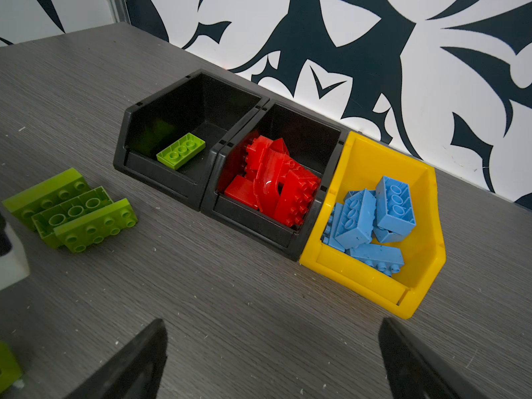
direct distance the yellow bin at x=350, y=278–the blue legos at x=371, y=218: 62 mm
direct distance the red legos at x=273, y=187–the table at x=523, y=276: 374 mm
the yellow bin grip opening: 119 mm
nearer to lens (the red legos at x=273, y=187 / the table): the red legos
